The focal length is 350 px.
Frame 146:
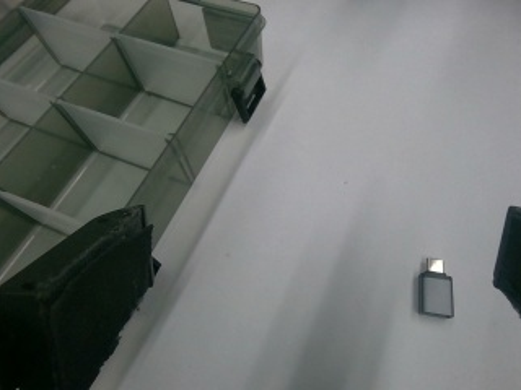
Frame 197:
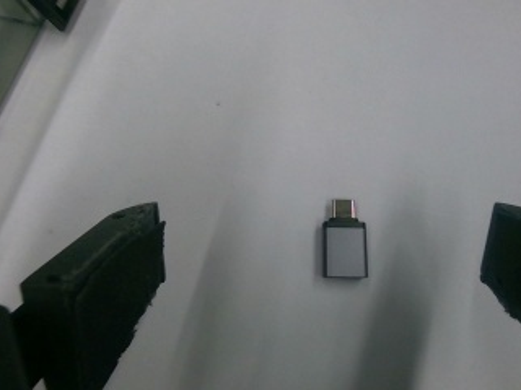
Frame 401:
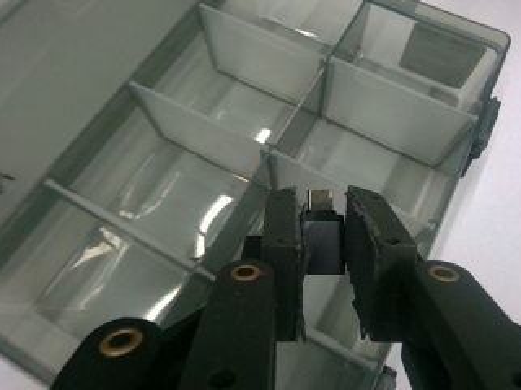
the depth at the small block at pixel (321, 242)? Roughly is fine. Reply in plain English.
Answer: 88 millimeters, roughly.
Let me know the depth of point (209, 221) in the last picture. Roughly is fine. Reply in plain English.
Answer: It's roughly 165 millimeters from the lens.
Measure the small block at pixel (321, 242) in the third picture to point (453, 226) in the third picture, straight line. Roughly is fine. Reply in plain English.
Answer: The distance is about 102 millimeters.
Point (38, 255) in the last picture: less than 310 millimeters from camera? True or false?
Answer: True
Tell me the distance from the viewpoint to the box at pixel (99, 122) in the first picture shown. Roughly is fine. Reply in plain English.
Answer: Maybe 174 millimeters.
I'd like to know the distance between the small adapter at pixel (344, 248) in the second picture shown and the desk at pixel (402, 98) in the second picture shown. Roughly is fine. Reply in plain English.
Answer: I get 66 millimeters.
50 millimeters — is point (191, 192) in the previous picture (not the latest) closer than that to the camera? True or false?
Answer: False
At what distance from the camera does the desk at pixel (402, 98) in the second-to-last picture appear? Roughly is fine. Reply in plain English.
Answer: Roughly 136 millimeters.
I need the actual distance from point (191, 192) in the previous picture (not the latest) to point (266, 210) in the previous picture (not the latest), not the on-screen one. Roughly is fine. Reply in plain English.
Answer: About 28 millimeters apart.
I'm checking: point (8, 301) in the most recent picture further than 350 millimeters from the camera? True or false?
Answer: False
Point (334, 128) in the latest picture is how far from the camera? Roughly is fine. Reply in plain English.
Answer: About 177 millimeters.
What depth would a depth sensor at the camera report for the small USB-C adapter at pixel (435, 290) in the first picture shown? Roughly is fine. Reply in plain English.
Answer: I'd estimate 156 millimeters.
